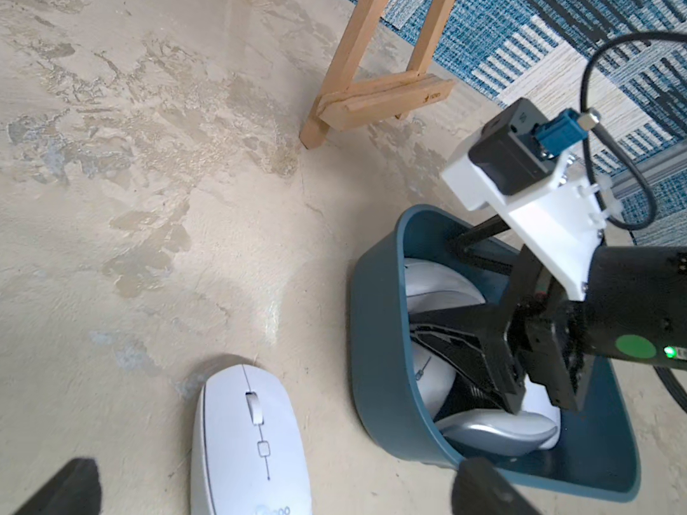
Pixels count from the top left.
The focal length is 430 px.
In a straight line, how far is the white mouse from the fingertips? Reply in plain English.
The white mouse is located 4.5 in from the end effector's fingertips.
